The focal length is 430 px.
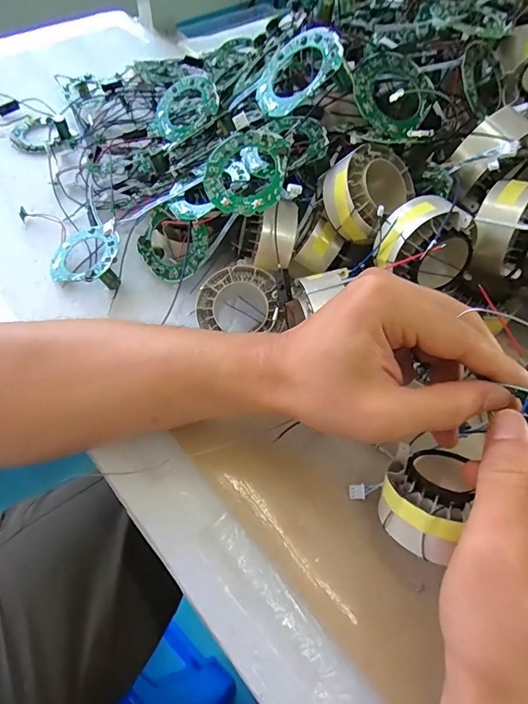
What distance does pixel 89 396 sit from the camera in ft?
0.829

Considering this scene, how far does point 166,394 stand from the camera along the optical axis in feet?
0.809

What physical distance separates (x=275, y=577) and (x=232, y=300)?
0.681 feet

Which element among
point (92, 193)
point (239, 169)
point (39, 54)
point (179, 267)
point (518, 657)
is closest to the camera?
point (518, 657)

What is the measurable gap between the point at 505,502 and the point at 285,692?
15.9 cm

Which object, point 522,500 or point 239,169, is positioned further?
point 239,169

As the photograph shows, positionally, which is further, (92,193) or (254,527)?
(92,193)

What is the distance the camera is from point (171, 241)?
14.77 inches

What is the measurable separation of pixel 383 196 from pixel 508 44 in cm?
17.3

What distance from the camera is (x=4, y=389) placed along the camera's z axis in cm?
25.8

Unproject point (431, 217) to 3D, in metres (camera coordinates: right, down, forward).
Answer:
(0.107, -0.086, 0.276)

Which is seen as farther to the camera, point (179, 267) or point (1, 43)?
point (1, 43)

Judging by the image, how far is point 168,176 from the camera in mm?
365

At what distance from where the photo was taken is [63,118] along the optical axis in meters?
0.479

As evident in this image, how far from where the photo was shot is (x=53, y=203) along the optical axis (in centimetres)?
42.6

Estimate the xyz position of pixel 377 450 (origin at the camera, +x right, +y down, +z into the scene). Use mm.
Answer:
(81, 70, 306)

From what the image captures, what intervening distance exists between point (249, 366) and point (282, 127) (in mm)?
214

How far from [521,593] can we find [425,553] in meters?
0.068

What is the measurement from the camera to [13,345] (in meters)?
0.262

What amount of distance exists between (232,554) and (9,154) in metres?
0.475

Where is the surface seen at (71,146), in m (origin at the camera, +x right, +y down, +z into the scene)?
(-0.203, -0.217, 0.453)

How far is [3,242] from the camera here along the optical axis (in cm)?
40.4

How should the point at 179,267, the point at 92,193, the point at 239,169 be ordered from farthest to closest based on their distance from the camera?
the point at 92,193 → the point at 179,267 → the point at 239,169
